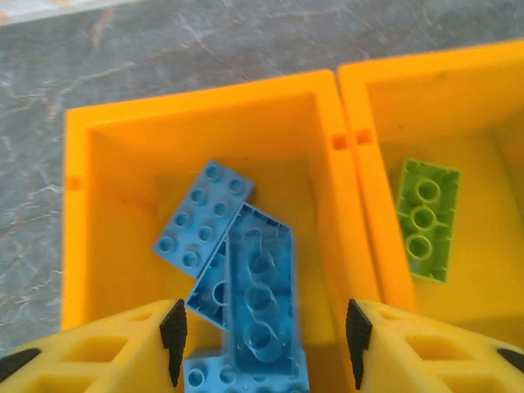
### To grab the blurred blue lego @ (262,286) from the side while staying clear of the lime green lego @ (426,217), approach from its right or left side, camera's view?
left

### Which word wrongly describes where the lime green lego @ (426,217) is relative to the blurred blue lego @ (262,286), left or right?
left

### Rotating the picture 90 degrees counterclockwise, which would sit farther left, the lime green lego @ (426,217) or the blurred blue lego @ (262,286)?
the lime green lego

